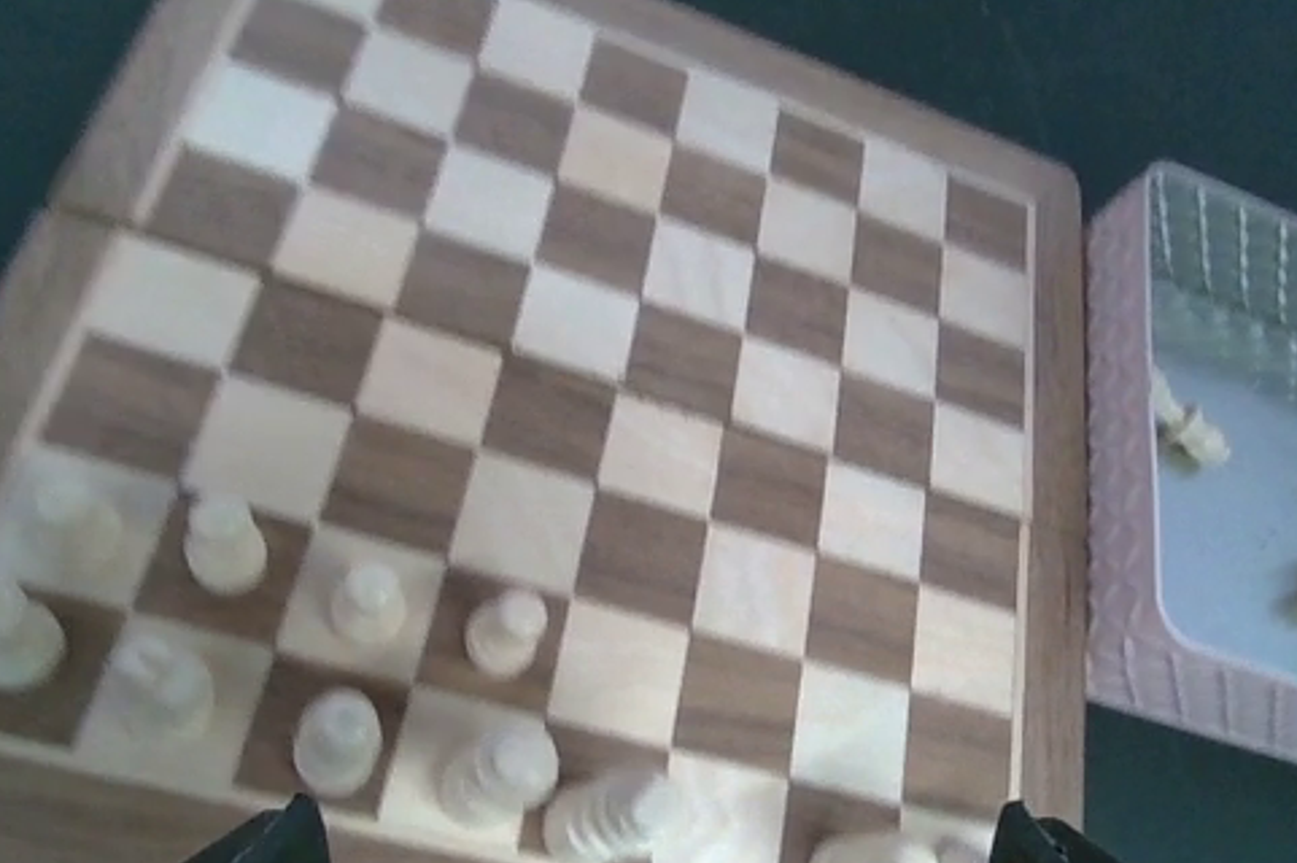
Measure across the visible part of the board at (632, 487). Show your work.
Physical size ≈ 28.2 cm
Opposite edges: (13, 273), (1078, 642)
Apparent size = √((1078 − 13)² + (642 − 273)²) = 1127 px
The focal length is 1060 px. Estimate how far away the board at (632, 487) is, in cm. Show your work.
Distance = focal length × physical size ÷ apparent size = 1060 × 28.2 ÷ 1127 = 26.5 cm
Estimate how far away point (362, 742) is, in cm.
19.2
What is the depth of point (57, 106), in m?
0.28
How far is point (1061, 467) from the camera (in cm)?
31.4
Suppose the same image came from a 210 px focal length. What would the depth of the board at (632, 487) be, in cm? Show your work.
Distance = focal length × physical size ÷ apparent size = 210 × 28.2 ÷ 1127 = 5.3 cm
